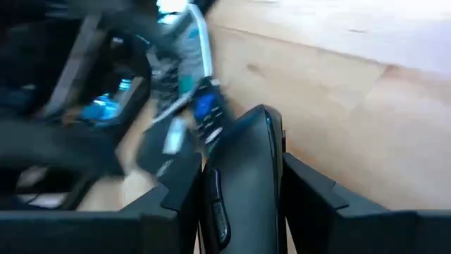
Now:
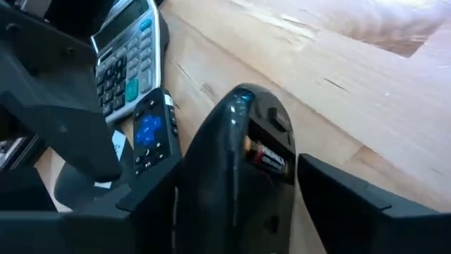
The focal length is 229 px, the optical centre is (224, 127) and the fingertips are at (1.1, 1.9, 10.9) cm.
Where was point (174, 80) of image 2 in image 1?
[221, 69]
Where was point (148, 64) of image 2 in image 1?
[199, 62]
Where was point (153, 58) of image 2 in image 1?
[202, 54]
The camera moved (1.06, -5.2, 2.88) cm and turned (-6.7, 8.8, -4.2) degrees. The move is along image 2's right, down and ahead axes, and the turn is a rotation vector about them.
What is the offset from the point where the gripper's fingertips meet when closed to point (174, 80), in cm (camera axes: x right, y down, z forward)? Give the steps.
In image 1: (221, 69)
Lens distortion: small
Without the rotation = (221, 69) rotated by (6.7, -8.8, 4.2) degrees = (190, 37)
Disparity in y = 37 - 80 = -43 px
Pixels from centre = 37 - 127 = -90 px
Depth = (focal length * move down - pixels from centre * move ahead) / disparity = (229 * (-5.2) - (-90) * 2.88) / (-43) = (-1190.8 - (-259.2)) / (-43) = -931.6 / (-43) = 21.7 cm
Right of the camera = (x - centre x) * depth / focal length = (174 - 224) * 21.7 / 229 = -4.7 cm
Down from the camera = (y - centre y) * depth / focal length = (80 - 127) * 21.7 / 229 = -4.5 cm
Offset = (right, down, depth) - fingertips = (-4.7, -4.5, 21.7) - (1.1, 1.9, 10.9) = (-5.8, -6.4, 10.8) cm
Is that point where the fingertips would close? no
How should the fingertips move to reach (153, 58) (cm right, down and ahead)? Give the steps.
In image 1: (202, 54)
Lens distortion: small
Without the rotation = (202, 54) rotated by (6.7, -8.8, 4.2) degrees = (171, 18)
Disparity in y = 18 - 58 = -40 px
Pixels from centre = 18 - 127 = -109 px
Depth = (focal length * move down - pixels from centre * move ahead) / disparity = (229 * (-5.2) - (-109) * 2.88) / (-40) = (-1190.8 - (-313.92)) / (-40) = -876.88 / (-40) = 21.9 cm
Right of the camera = (x - centre x) * depth / focal length = (153 - 224) * 21.9 / 229 = -6.8 cm
Down from the camera = (y - centre y) * depth / focal length = (58 - 127) * 21.9 / 229 = -6.6 cm
Offset = (right, down, depth) - fingertips = (-6.8, -6.6, 21.9) - (1.1, 1.9, 10.9) = (-7.9, -8.5, 11.0) cm
Is that point where the fingertips would close? no
